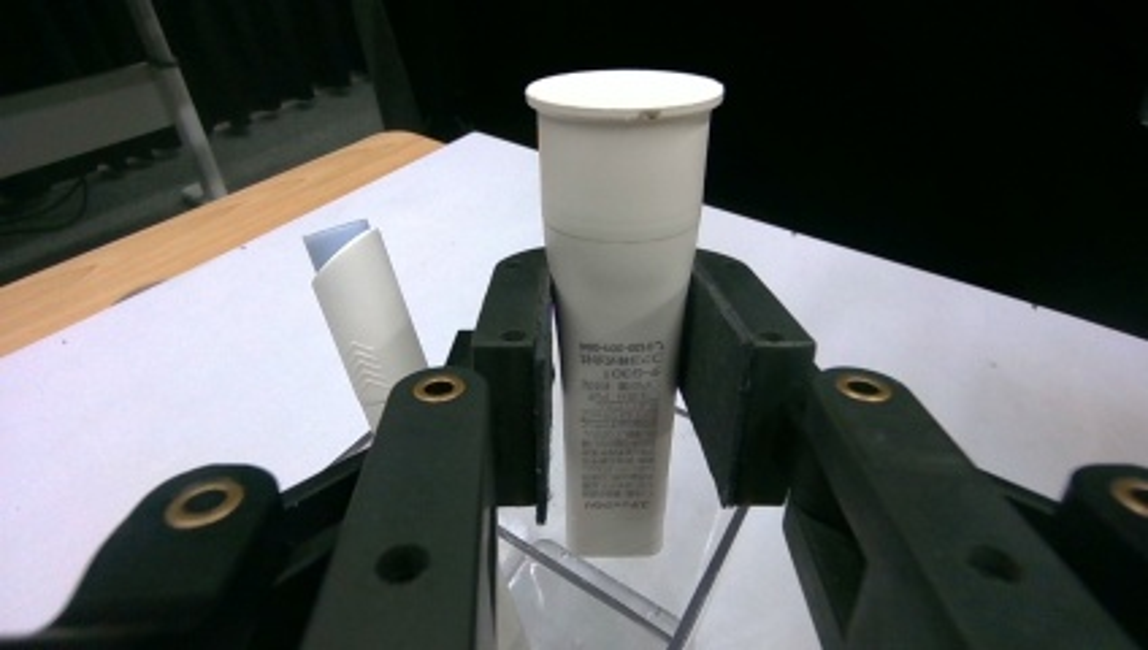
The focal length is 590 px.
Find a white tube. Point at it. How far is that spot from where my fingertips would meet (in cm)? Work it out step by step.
Where the fingertips would meet: pixel (626, 335), depth ≈ 11.2 cm
White tube: pixel (356, 285), depth ≈ 9.1 cm
Ahead = object depth − fingertip depth = 9.1 − 11.2 = -2.1 cm
Right of the fingertips ≈ -4.3 cm
Down from the fingertips ≈ -0.8 cm
Total distance = √(ahead² + right² + down²) = √((-2.1)² + (-4.3)² + (-0.8)²) = 4.9 cm
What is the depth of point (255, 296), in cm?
29.9
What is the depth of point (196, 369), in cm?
25.9
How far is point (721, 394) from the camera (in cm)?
8.6
